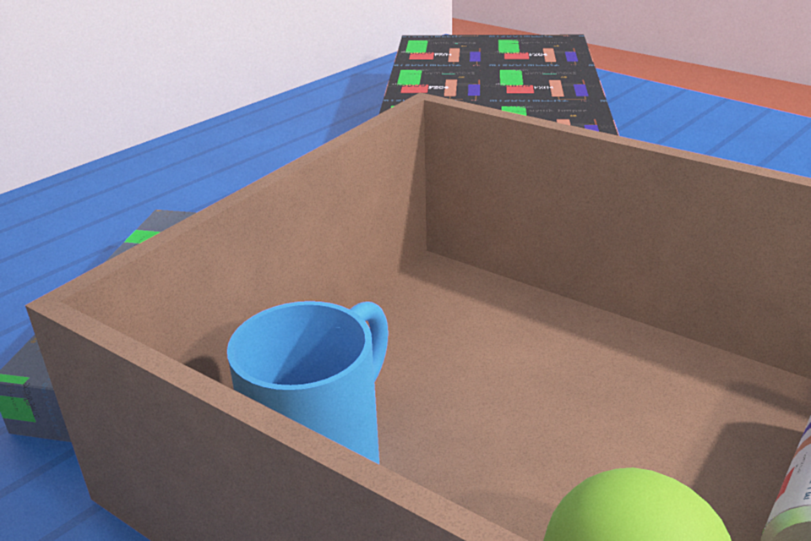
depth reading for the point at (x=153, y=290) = 39.1 cm
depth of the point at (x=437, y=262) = 58.8 cm
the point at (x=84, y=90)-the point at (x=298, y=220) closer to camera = The point at (x=298, y=220)
